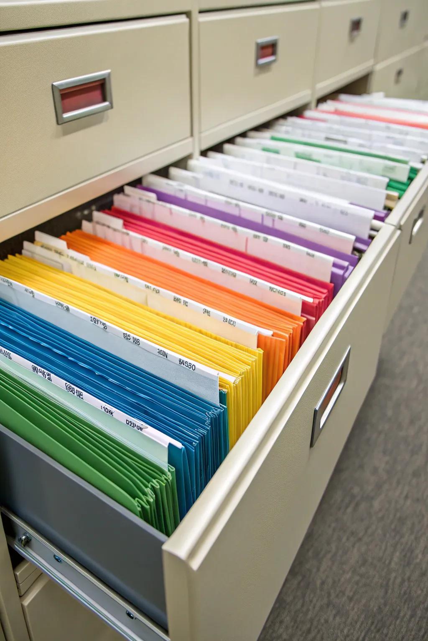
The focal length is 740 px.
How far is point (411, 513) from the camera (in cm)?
108.5
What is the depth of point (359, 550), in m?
1.031
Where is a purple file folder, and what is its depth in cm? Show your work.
Position in the image: (338, 256)
Endpoints: (138, 185), (355, 264)
Span in the image = √((355 - 138)² + (264 - 185)²) = 231 px
True span ≈ 25.0 cm
Depth = focal length × true span / span in the image = 740 × 25.0 / 231 = 80.1 cm
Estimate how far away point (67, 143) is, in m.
0.722
